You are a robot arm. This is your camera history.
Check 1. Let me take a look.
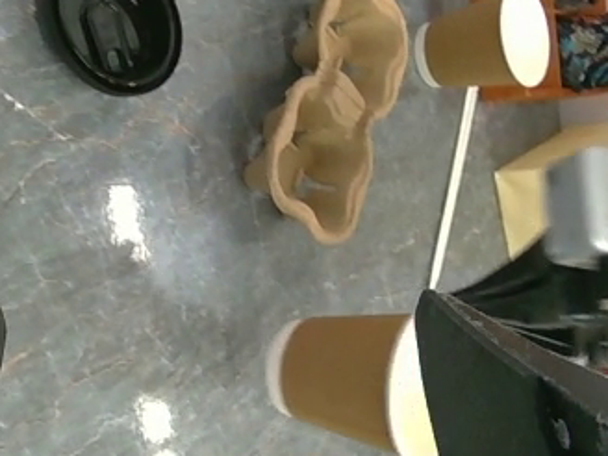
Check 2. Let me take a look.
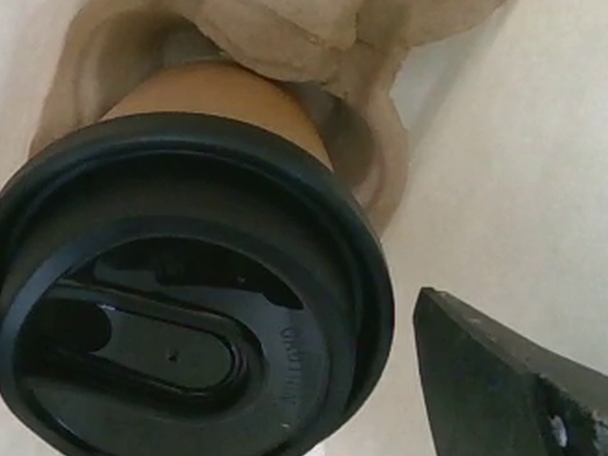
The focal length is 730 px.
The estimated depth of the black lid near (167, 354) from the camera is 13.8 centimetres.
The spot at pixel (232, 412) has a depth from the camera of 14.1 centimetres.
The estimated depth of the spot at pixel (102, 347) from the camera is 13.7 centimetres.
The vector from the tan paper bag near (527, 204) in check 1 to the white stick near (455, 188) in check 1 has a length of 10.4 centimetres.
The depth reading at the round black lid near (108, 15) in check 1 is 41.6 centimetres.
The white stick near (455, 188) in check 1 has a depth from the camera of 72.6 centimetres.
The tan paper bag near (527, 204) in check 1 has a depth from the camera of 78.4 centimetres.
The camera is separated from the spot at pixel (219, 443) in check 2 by 14.5 centimetres.
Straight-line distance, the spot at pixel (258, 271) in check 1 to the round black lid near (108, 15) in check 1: 20.3 centimetres.
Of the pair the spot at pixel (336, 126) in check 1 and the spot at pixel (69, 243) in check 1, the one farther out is the spot at pixel (336, 126) in check 1.
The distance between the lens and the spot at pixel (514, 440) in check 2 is 10.5 centimetres.
